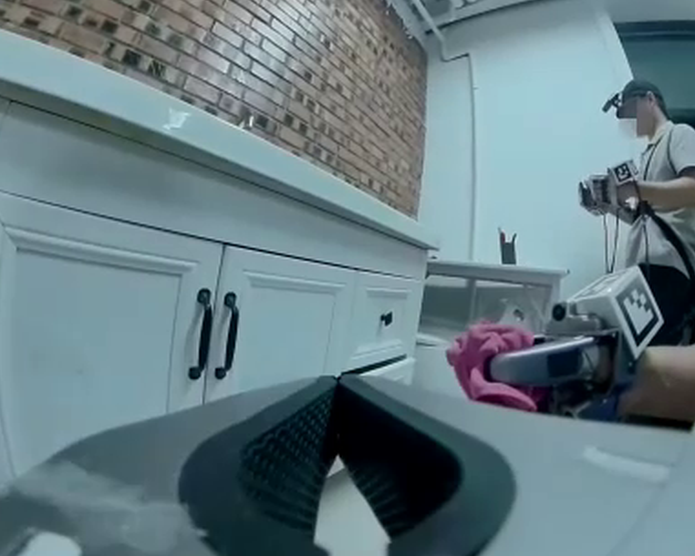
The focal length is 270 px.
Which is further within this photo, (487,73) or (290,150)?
(487,73)

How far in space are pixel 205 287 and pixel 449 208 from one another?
5.343ft

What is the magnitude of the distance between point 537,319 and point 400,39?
187.8cm

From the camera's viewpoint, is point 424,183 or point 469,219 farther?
point 424,183

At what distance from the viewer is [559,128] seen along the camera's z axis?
1288 mm

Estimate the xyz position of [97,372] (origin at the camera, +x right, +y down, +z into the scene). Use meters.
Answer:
(-0.281, 0.121, 0.244)

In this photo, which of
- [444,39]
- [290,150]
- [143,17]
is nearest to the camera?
[143,17]

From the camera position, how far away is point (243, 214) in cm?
35.9

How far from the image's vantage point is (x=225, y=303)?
0.355m

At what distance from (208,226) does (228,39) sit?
822 millimetres

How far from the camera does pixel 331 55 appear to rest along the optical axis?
1006mm

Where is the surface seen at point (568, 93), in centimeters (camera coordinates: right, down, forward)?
(140.8, -107.2, 123.2)

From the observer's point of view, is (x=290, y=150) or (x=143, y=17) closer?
(x=143, y=17)

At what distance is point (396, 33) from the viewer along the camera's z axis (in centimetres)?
141.0

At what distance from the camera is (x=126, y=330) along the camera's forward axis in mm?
267

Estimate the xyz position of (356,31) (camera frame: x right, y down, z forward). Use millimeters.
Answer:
(74, -1295, 1114)

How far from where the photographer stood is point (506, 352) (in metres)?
0.215

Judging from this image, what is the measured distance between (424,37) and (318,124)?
1.682 meters

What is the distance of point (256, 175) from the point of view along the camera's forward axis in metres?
0.332

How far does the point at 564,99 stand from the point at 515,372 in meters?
1.974

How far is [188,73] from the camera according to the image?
1.967 feet

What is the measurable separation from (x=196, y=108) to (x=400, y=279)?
59.9 centimetres

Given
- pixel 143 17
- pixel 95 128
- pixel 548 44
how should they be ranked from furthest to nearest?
pixel 548 44 → pixel 143 17 → pixel 95 128
